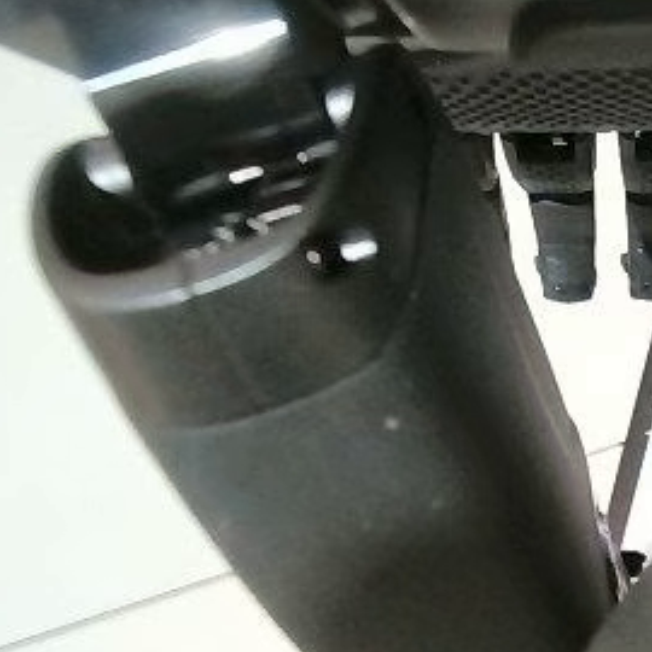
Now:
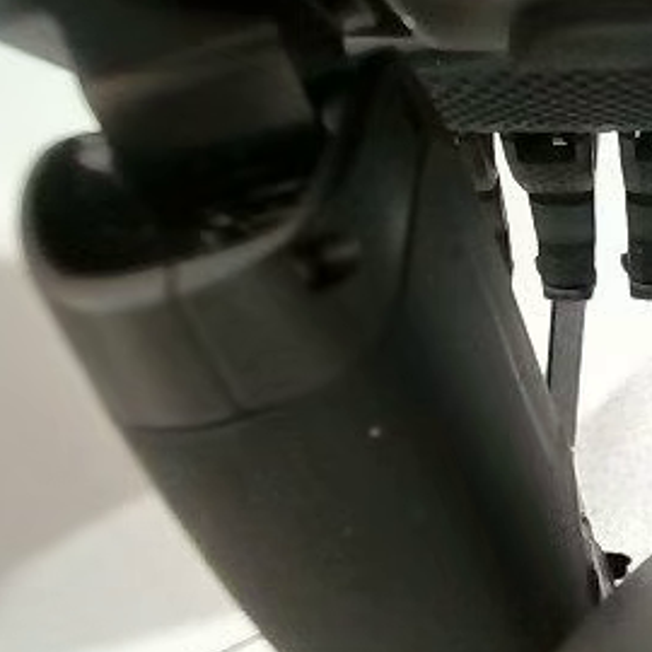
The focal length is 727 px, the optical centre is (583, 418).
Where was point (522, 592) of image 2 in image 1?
on the gripper
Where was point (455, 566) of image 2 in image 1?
on the gripper
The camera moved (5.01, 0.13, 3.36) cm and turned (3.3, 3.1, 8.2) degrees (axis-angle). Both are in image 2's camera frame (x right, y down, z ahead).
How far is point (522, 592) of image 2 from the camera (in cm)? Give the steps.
Match in image 1: it moves with the camera, so can't triangulate
Depth by eye: about 7.6 cm
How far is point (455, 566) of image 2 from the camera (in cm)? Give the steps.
Match in image 1: it moves with the camera, so can't triangulate
Depth by eye: about 6.9 cm
